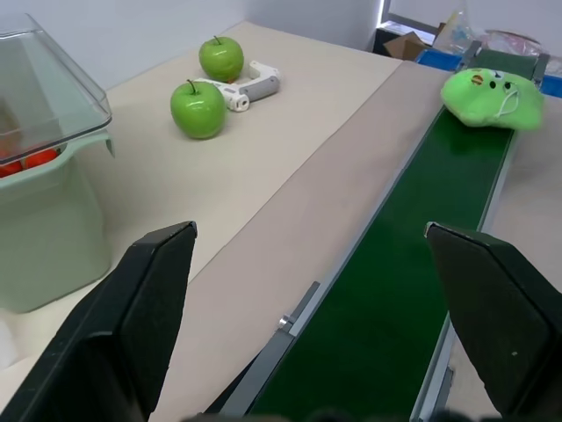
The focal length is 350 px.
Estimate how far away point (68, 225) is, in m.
0.26
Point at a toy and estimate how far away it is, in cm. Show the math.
Location: (485, 97)
Opposite edges: (490, 125), (494, 70)
Apparent span = sqrt((494 - 490)**2 + (125 - 70)**2) = 55 px
Physical span ~ 5.6 cm
Distance = focal length * physical span / apparent span = 350 * 5.6 / 55 = 35.6 cm
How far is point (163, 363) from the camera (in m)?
0.07
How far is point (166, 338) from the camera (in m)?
0.08
